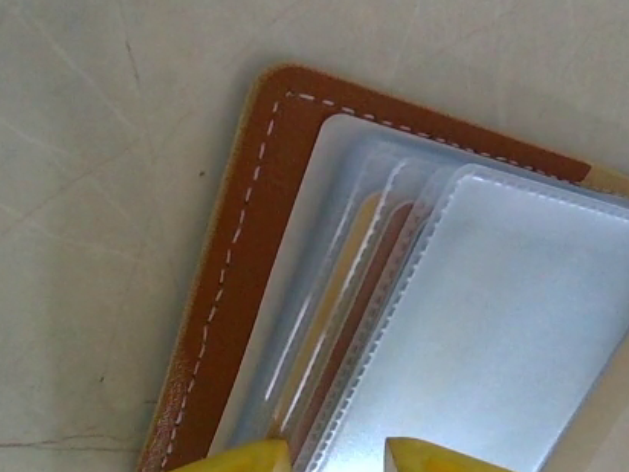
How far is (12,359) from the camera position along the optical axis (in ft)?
0.264

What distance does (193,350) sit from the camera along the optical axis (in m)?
0.088

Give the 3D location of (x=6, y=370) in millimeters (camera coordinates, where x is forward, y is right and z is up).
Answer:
(81, -41, -18)

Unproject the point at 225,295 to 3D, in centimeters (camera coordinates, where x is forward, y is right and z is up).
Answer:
(8.5, -1.3, -0.8)

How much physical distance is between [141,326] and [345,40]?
0.048 m

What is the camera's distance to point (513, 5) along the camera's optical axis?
0.086 meters

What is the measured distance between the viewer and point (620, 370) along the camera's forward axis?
0.109 meters

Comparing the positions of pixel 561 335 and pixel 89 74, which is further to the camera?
pixel 561 335

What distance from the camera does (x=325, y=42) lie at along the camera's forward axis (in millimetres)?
78

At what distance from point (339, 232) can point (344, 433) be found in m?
0.036

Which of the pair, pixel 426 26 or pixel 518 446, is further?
pixel 518 446

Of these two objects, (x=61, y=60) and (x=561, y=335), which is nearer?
(x=61, y=60)

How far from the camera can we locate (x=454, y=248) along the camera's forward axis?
0.084 meters

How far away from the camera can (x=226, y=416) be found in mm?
90

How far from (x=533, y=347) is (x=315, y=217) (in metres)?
0.046

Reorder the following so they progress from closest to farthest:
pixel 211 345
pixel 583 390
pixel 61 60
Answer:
pixel 61 60 → pixel 211 345 → pixel 583 390

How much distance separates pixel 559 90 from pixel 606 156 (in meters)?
0.019

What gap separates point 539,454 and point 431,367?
1.58 inches

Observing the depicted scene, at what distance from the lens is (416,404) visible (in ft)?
0.317

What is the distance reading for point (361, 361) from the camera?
87mm

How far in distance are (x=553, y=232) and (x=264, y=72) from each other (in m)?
0.048

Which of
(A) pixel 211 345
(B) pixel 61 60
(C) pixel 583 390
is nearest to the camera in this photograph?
(B) pixel 61 60

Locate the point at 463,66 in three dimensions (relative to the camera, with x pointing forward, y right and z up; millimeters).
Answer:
(88, 22, 25)
